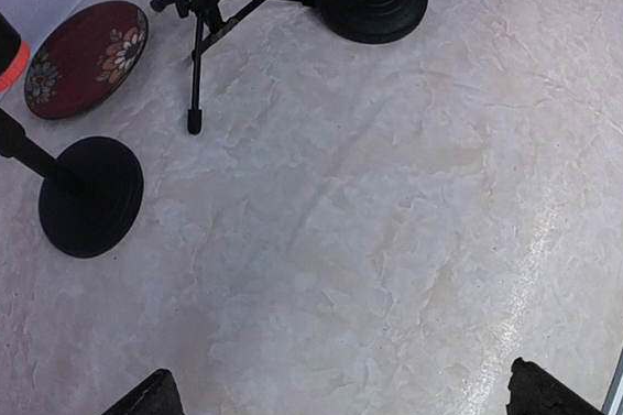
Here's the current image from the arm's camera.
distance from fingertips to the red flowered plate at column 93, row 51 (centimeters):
42.4
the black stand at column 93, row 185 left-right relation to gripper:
left
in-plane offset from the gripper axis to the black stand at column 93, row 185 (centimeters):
left 20.9, down 2.6
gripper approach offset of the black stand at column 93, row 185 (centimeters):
19.8
